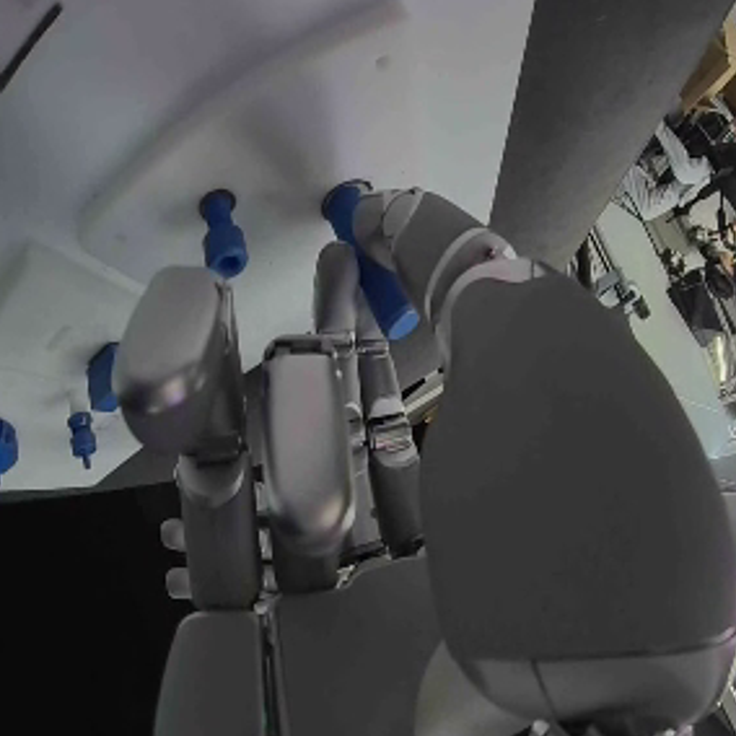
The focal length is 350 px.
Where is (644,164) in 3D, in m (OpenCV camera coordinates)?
(1.849, -1.146, 1.715)

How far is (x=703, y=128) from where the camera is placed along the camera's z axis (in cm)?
122.2

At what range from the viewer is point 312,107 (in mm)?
91

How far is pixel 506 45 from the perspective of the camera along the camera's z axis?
97 mm

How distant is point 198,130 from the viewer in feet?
0.27

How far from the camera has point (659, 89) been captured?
145 millimetres

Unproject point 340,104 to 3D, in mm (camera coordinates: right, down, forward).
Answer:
(-11, -63, 94)

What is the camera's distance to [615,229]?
7.884 feet

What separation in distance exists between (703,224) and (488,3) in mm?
2910

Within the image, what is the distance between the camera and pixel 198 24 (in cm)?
6.3

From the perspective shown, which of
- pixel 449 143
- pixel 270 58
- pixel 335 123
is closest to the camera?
pixel 270 58

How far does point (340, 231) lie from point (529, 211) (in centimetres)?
19.1

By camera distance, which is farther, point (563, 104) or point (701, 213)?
point (701, 213)

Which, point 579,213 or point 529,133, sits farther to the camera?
point 579,213

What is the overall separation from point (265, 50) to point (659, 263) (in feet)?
11.17

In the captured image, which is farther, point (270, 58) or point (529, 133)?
point (529, 133)

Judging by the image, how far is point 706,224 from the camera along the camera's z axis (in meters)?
1.62

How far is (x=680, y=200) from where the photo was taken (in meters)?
1.53

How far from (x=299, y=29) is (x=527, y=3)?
0.08 meters

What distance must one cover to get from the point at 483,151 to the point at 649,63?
11.9cm

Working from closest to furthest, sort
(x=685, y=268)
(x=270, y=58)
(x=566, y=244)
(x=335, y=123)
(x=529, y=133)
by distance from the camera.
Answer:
(x=270, y=58)
(x=335, y=123)
(x=529, y=133)
(x=566, y=244)
(x=685, y=268)

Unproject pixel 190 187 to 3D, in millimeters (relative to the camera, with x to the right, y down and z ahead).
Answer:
(-55, -42, 95)
